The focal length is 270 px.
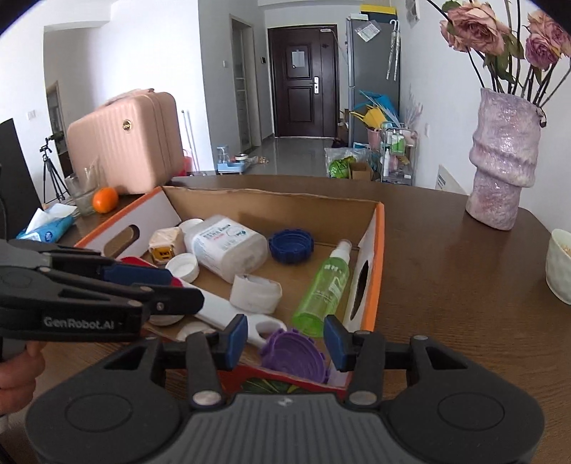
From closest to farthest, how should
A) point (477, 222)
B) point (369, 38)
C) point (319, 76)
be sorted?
point (477, 222), point (369, 38), point (319, 76)

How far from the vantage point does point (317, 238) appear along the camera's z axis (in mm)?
336

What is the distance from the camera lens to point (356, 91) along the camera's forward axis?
238.2 cm

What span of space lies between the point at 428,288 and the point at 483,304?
74 mm

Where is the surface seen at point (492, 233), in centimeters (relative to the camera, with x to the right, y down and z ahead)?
(35.5, -4.1, 35.5)

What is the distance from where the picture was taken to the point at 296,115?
4233 mm

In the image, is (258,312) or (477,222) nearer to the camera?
(258,312)

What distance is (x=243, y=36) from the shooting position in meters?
2.877

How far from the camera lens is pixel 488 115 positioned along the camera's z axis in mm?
290

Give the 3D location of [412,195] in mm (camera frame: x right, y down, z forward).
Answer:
(249, -124, 473)

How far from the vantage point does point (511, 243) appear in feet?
1.080

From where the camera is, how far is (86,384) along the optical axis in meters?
0.049

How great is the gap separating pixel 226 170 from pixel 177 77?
1.242 m

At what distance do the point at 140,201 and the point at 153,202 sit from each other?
2.5 centimetres

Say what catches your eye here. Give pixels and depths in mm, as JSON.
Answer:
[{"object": "purple cap", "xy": [294, 351], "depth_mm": 148}]

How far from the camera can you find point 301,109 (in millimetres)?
4153

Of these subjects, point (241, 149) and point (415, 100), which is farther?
point (241, 149)

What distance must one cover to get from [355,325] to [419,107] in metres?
2.047
